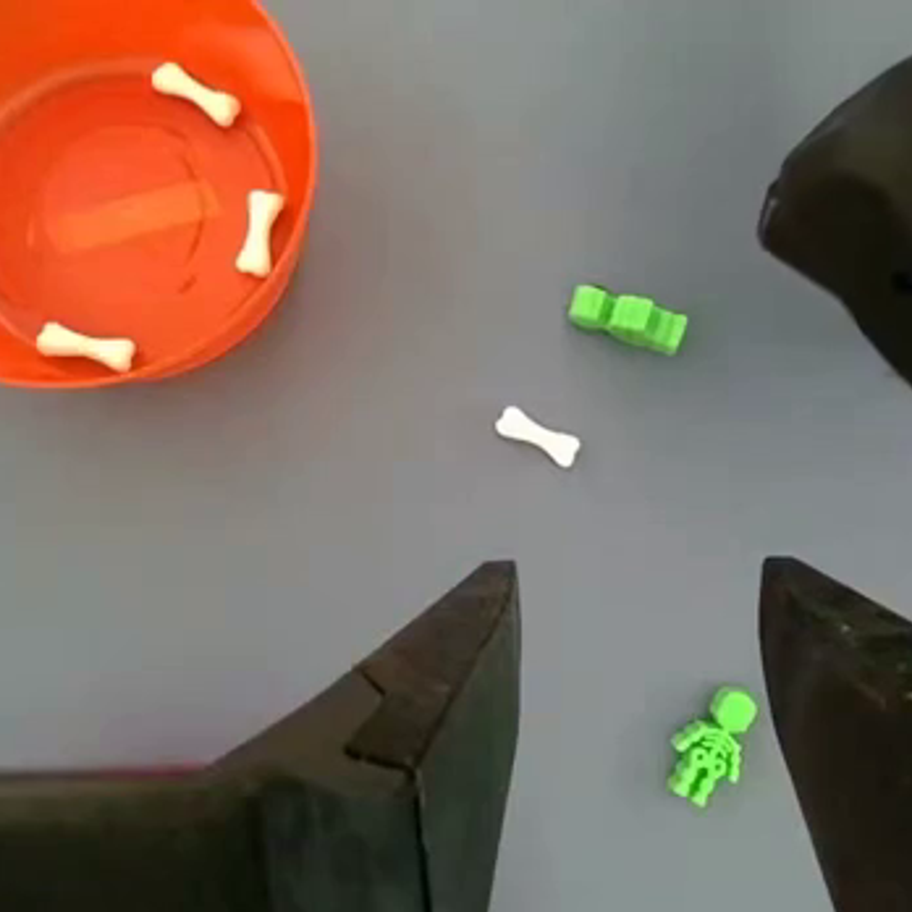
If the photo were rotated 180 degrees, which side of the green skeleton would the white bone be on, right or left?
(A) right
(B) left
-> (A) right
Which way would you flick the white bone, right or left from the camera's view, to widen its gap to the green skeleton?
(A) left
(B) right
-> (A) left
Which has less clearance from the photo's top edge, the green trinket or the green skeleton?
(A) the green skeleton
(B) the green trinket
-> (B) the green trinket
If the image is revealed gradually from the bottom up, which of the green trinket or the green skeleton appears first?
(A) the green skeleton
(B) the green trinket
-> (A) the green skeleton
